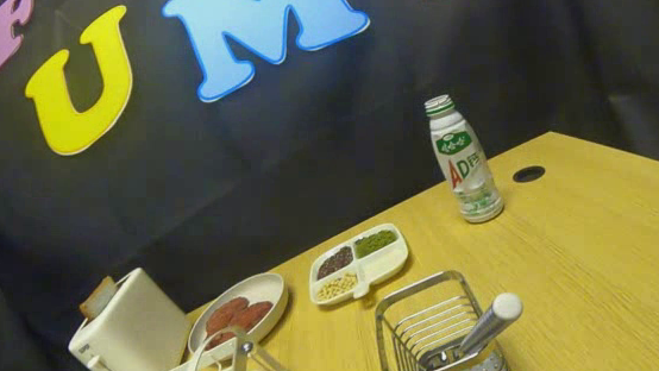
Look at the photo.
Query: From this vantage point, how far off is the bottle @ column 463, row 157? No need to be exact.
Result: It's about 483 millimeters away.
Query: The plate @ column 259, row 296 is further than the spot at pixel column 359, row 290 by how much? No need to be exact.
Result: Roughly 162 millimeters.
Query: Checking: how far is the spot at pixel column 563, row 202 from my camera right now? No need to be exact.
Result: Looks like 459 millimeters.
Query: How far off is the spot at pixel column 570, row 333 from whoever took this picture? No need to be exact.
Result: About 245 millimeters from the camera.
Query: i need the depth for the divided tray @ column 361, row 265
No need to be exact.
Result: It's roughly 540 millimeters from the lens.
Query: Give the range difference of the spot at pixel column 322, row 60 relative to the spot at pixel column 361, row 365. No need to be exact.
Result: Something like 383 millimeters.
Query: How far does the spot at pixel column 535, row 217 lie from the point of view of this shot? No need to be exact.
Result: 463 millimeters.
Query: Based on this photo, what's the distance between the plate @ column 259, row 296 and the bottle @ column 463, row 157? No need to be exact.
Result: It's about 421 millimeters.
